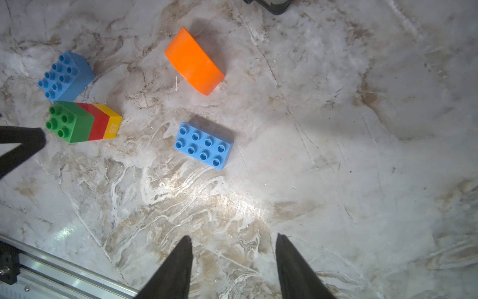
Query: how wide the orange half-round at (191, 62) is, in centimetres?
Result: 3.1 cm
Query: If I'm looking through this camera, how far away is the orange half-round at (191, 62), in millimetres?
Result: 167 mm
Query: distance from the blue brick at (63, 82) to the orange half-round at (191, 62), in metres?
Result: 0.181 m
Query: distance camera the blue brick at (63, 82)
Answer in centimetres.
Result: 21.3 cm
